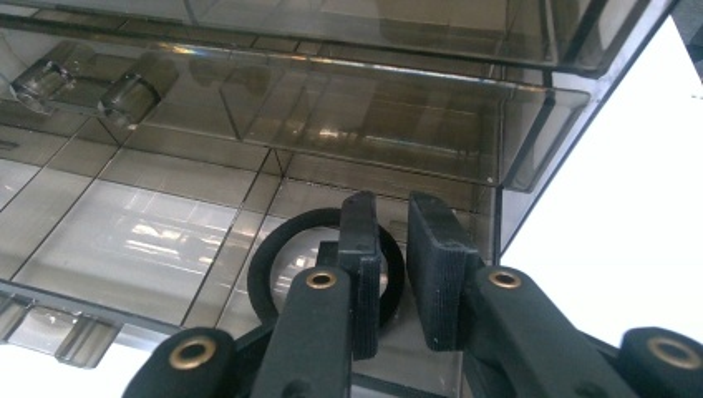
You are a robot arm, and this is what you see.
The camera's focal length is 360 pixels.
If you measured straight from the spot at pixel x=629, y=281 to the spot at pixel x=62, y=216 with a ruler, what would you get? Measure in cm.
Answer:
roughly 19.8 cm
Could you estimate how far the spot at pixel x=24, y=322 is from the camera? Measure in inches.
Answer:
Depth: 3.8 in.
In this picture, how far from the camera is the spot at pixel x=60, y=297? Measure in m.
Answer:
About 0.092 m from the camera.
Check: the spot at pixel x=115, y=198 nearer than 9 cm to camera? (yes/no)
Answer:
no
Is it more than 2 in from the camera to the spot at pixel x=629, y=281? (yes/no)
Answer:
yes
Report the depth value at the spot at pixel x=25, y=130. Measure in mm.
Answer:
Maybe 157 mm.
